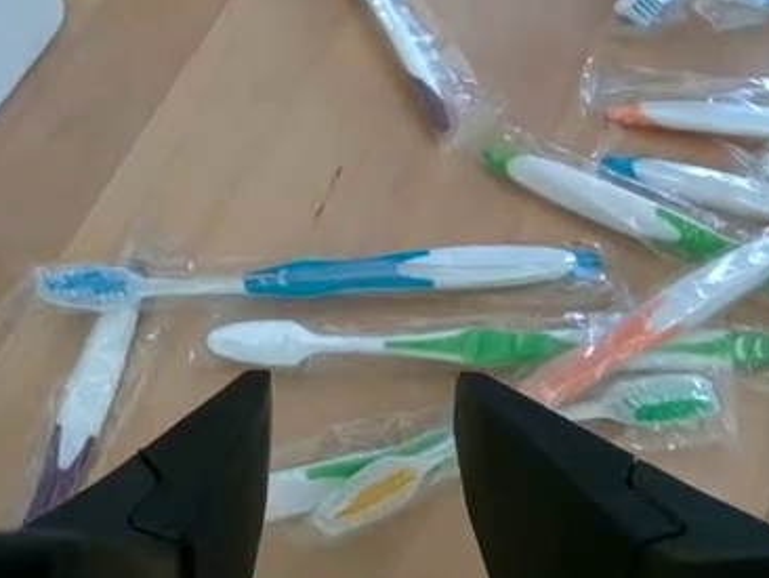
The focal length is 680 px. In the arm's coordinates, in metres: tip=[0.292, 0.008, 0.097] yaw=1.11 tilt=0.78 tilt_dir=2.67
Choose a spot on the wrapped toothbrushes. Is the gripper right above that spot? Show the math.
Wrapped toothbrushes: pixel (314, 276)
Going straight down, the gripper lands at: (329, 486)
Error right in the picture ≈ -0.005 m
Error up in the picture ≈ 0.066 m
Picture right, in the arm's axes = (cos(yaw), sin(yaw)) = (cos(1.11), sin(1.11)) = (0.445, 0.896)
Picture up, in the arm's axes = (-sin(yaw), cos(yaw)) = (-0.896, 0.445)
Move = error right * picture right + error up * picture up = -0.005 * (0.445, 0.896) + 0.066 * (-0.896, 0.445) = (-0.061, 0.025) m
Goal = tip + move = (0.292, 0.008) + (-0.061, 0.025) = (0.231, 0.033) m
Length of the move = sqrt((-0.061)^2 + 0.025^2) = 0.066 m
Lined up (within 0.02 m)? 0.066 >= 0.02, so no
